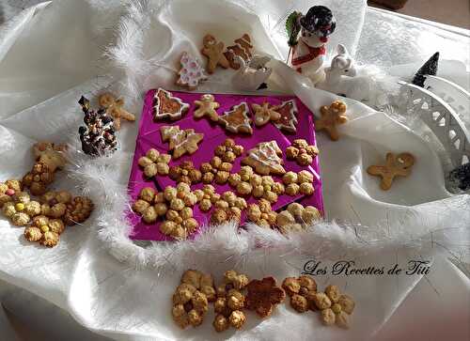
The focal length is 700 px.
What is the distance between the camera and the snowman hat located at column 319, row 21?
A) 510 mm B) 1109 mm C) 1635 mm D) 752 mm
B
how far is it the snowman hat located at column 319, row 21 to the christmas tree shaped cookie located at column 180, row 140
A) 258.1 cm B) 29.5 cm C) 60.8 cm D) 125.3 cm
B
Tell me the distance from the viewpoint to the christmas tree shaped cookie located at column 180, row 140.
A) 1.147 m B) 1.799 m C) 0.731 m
A
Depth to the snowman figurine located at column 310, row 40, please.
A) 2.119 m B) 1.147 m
B
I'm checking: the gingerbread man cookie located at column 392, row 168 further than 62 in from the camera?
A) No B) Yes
A
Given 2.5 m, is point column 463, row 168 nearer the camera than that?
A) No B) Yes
B
